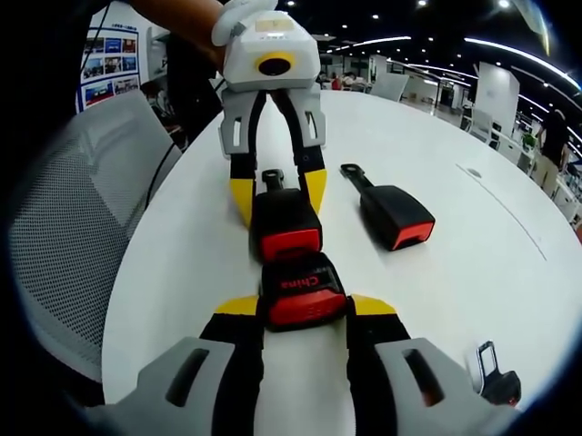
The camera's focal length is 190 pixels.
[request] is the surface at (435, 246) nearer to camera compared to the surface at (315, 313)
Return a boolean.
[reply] False
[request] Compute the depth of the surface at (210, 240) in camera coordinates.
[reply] 0.169 m, roughly.
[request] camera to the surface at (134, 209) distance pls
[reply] Close to 0.223 m.
